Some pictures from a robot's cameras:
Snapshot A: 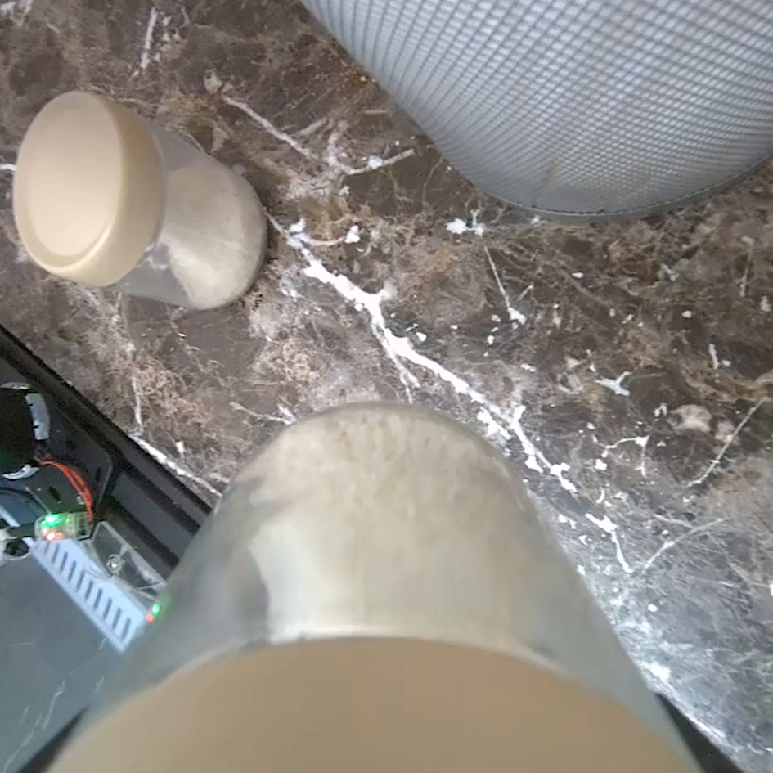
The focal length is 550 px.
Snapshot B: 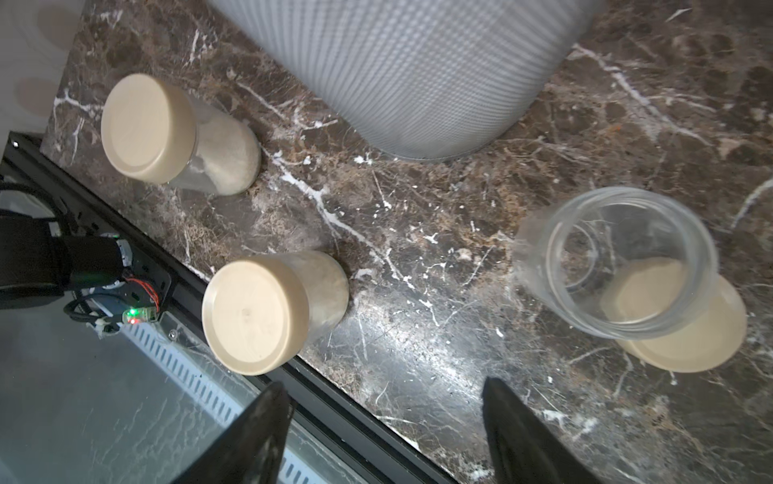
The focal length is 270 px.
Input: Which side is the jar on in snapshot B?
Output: Left
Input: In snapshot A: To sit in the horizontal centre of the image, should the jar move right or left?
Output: Right
